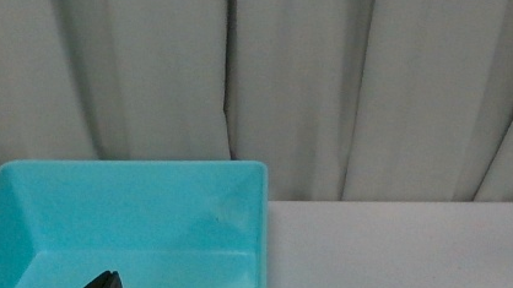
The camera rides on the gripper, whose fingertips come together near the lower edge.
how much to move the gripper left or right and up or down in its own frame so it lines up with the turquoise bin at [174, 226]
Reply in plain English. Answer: You'd move 9.8 centimeters to the left and 21.2 centimeters down.
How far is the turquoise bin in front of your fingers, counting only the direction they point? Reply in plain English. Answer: 30.6 centimeters in the pointing direction.
